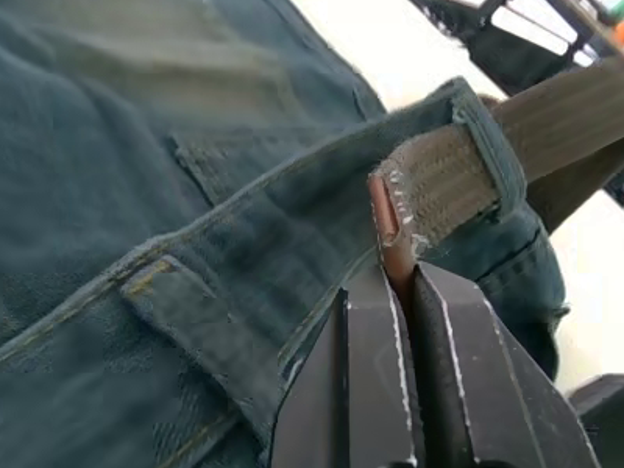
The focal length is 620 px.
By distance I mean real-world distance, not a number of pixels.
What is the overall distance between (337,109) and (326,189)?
125mm

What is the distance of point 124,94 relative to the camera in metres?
0.227

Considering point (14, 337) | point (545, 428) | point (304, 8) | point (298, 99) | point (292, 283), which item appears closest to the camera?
point (545, 428)

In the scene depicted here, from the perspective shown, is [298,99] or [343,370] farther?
[298,99]

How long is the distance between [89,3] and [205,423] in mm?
188

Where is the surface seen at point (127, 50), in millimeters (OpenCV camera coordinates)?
(-72, -72, 247)

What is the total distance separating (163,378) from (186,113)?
5.07 inches

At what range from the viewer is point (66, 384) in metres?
0.138

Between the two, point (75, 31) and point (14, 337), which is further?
point (75, 31)

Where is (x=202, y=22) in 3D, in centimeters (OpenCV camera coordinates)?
(-5.3, -10.3, 30.3)

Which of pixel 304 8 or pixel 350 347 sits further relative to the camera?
pixel 304 8

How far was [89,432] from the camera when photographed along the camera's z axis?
13.3cm

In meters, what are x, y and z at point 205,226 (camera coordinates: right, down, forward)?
(-0.030, -0.002, 0.179)

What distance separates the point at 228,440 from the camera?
140 mm

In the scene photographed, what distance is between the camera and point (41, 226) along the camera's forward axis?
0.553 ft

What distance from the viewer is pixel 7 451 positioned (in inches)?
4.93

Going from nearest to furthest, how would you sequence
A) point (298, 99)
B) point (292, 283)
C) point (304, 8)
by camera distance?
1. point (292, 283)
2. point (298, 99)
3. point (304, 8)

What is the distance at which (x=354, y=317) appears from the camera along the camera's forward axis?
0.076 meters

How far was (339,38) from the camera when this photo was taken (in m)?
0.418

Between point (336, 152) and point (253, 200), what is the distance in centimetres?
3.5

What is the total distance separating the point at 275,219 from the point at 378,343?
126 millimetres

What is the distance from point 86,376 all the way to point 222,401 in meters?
0.031

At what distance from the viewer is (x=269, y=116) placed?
0.914ft
